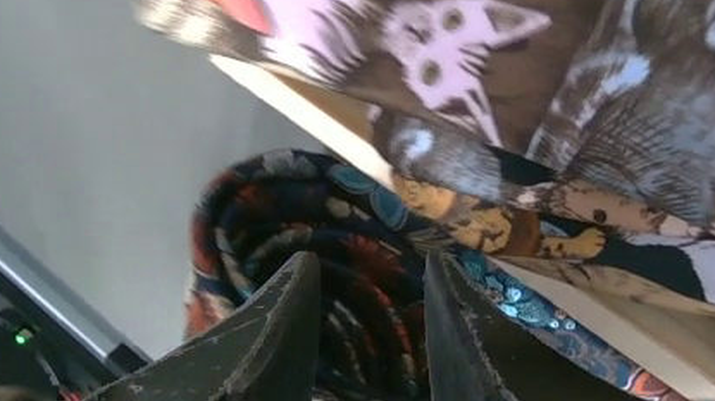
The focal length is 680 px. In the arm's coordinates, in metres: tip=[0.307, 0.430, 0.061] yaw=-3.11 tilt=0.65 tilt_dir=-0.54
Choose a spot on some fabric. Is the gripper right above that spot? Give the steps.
Fabric: pixel (286, 202)
Spot straight below the gripper: (461, 178)
Error right in the image ~ -0.041 m
Error up in the image ~ -0.010 m
Image right, in the arm's axes = (cos(yaw), sin(yaw)) = (cos(-3.11), sin(-3.11)) = (-1.000, -0.032)
Image up, in the arm's axes = (-sin(yaw), cos(yaw)) = (0.032, -1.000)
Move = error right * image right + error up * image up = -0.041 * (-1.000, -0.032) + (-0.010) * (0.032, -1.000) = (0.041, 0.011) m
Target = tip + move = (0.307, 0.430) + (0.041, 0.011) = (0.348, 0.441) m
Length of the move = sqrt(0.041**2 + 0.011**2) = 0.042 m
Lined up (within 0.02 m)? 0.042 >= 0.02, so no
